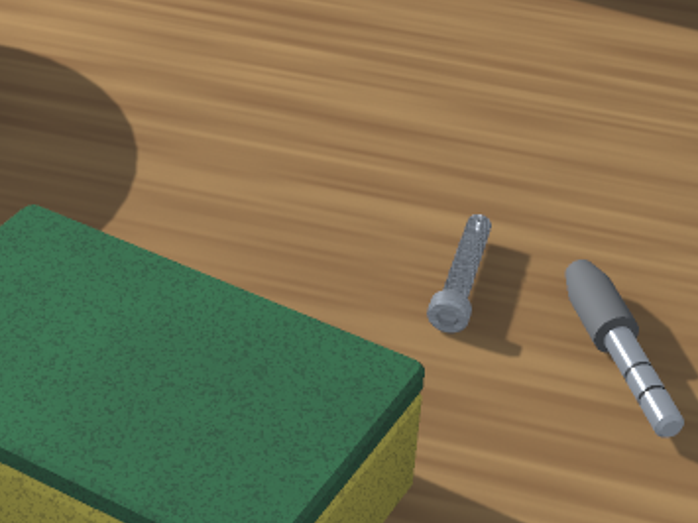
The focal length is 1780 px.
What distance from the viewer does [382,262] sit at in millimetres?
417

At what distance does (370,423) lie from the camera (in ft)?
1.070

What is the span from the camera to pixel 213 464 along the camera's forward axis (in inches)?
12.41

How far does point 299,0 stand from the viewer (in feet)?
1.678
